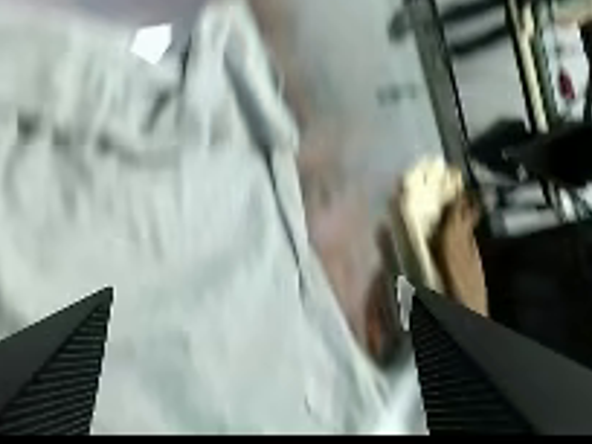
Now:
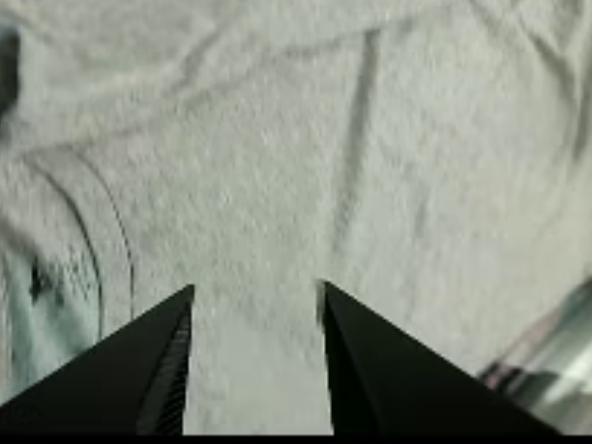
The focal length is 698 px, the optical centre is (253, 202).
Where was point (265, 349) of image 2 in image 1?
out of view
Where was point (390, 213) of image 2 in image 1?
[147, 359]
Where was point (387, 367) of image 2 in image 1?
on the gripper
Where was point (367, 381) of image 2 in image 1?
on the gripper
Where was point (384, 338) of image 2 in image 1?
on the gripper
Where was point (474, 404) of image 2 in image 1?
on the gripper
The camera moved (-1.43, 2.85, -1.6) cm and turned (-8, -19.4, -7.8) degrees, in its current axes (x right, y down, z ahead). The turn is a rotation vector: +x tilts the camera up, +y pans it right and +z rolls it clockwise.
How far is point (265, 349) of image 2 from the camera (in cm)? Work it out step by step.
Match in image 1: out of view, so can't triangulate
Depth ≈ 38.4 cm
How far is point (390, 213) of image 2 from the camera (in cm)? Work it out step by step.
Match in image 1: (147, 359)
Lens distortion: small
Without the rotation = (147, 359) rotated by (8, 19.4, 7.8) degrees = (372, 259)
Disparity in y = 259 - 213 = 46 px
Pixels from centre = 259 - 202 = 57 px
Depth = (focal length · move down - pixels from centre · move ahead) / disparity = (698 · 2.85 - 57 · (-1.6)) / 46 = (1989.3 - (-91.2)) / 46 = 2080.5 / 46 = 45.2 cm
